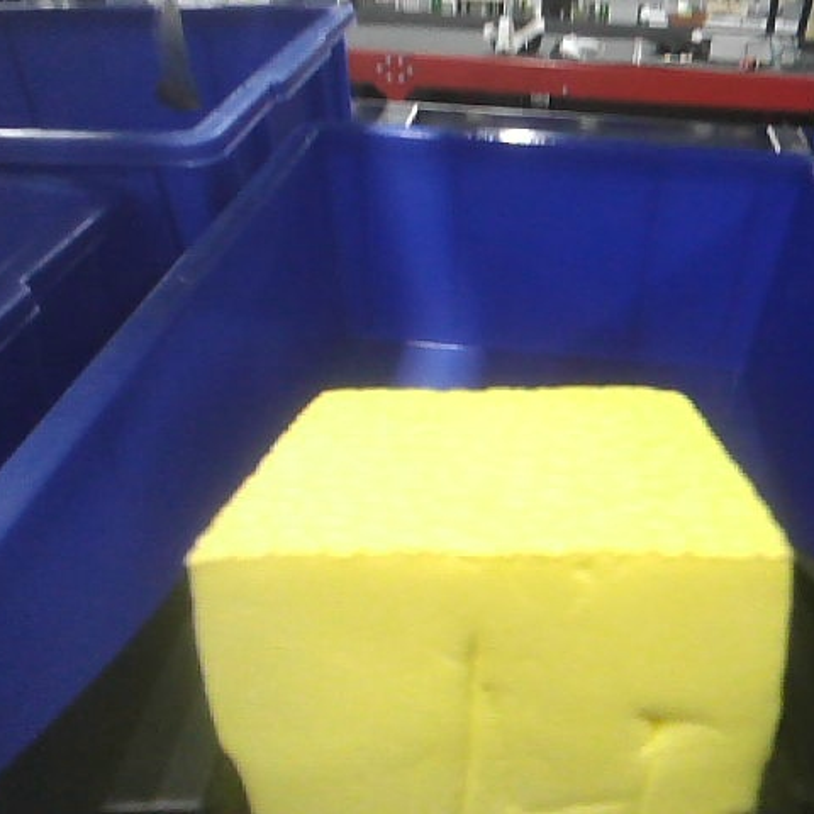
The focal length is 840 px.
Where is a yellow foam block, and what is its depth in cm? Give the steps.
Position in the image: (490, 594)
Edge pixels: (192, 600), (791, 600)
Apparent span = 791 - 192 = 599 px
Real span: about 5.5 cm
Distance = focal length * real span / apparent span = 840 * 5.5 / 599 = 7.7 cm
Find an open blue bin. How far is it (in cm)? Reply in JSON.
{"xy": [105, 460], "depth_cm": 32.7}
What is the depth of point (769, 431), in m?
0.55
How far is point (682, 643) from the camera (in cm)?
7.8
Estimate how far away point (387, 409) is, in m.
0.10
